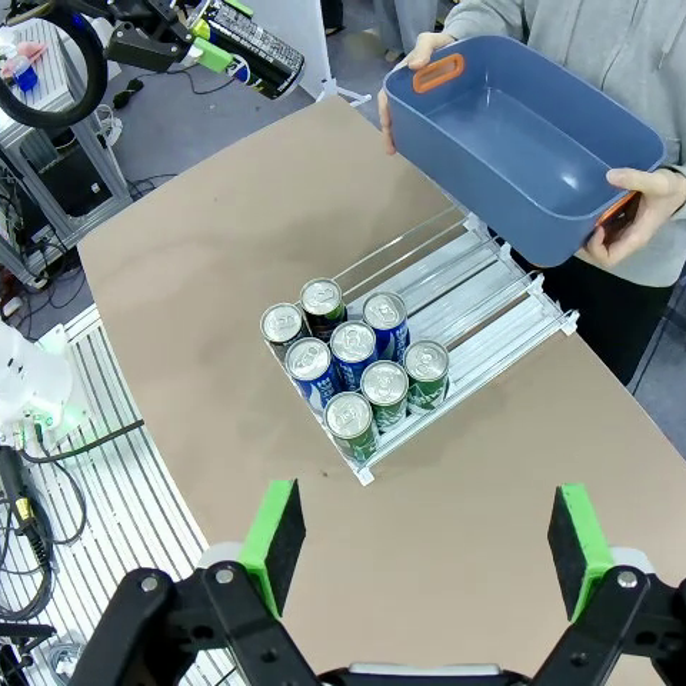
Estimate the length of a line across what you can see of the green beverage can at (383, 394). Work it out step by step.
Real size ≈ 4.5 cm
Opposite edges: (369, 401), (407, 384)
Size in pixels = √((407 - 369)² + (401 - 384)²) = 42 px
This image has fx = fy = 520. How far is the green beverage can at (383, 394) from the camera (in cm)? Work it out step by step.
Depth = focal length · real size / size in pixels = 520 · 4.5 / 42 = 55.7 cm
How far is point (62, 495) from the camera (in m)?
0.75
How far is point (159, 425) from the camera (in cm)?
67.7
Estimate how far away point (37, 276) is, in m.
1.68
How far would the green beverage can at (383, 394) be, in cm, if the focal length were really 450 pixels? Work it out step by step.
Depth = focal length · real size / size in pixels = 450 · 4.5 / 42 = 48.2 cm
